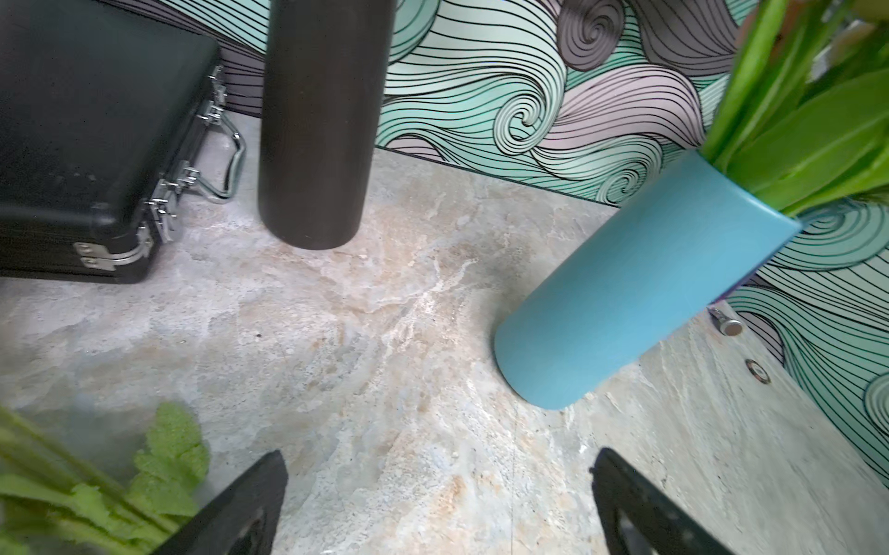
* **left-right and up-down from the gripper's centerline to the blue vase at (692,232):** Right 5.8 inches, up 1.2 inches.
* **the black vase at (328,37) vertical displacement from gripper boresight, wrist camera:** Up 5.1 inches.
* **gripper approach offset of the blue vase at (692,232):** 4.4 inches.
